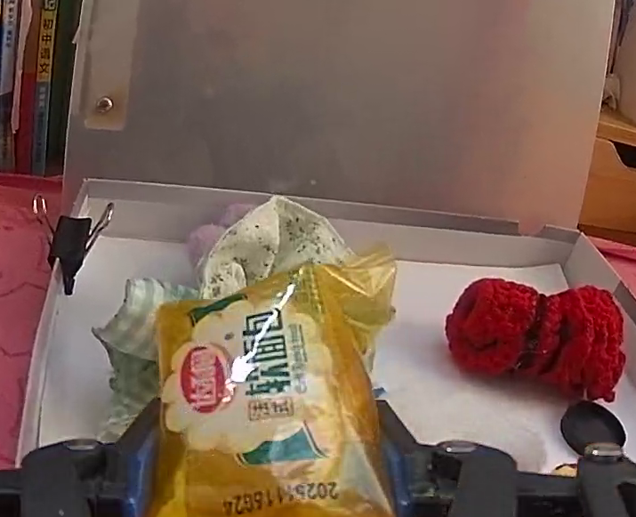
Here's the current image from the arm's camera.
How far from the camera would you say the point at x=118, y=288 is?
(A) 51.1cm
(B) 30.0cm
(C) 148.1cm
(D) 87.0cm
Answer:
B
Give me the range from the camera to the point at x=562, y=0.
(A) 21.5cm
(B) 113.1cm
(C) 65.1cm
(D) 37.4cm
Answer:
D
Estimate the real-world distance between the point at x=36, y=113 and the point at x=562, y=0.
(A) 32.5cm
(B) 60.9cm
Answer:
A
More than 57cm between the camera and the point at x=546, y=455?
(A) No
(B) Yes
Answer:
A
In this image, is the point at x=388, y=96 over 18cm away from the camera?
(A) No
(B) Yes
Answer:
B
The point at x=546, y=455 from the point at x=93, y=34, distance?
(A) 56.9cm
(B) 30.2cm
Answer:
B
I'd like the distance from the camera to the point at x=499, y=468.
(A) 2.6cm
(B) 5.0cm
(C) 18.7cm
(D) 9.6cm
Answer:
D
